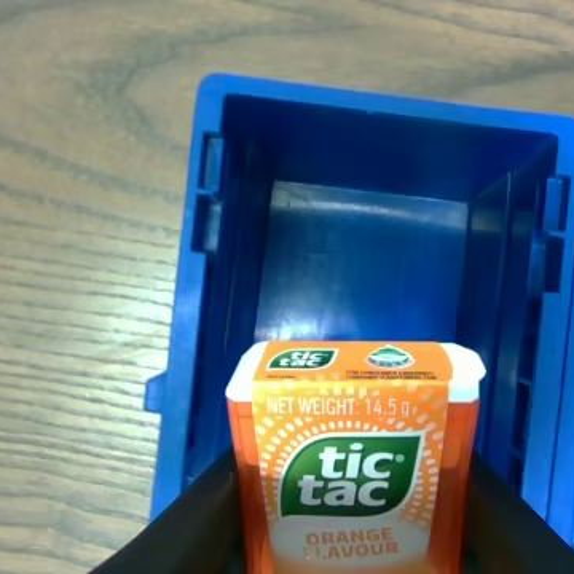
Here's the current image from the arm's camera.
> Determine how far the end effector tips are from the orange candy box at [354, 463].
approx. 0.023 metres
